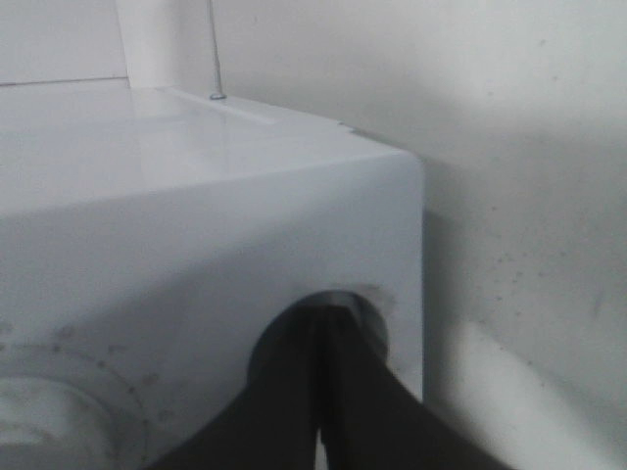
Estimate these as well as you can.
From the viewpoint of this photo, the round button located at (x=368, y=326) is 11.3 cm away.
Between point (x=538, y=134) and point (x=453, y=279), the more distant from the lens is point (x=453, y=279).
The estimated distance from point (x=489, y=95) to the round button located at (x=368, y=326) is 6.0 cm.
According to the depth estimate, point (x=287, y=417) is 7.2 cm from the camera.
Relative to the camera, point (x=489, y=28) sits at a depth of 11.1 cm.
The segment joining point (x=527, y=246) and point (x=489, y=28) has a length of 4.9 cm.
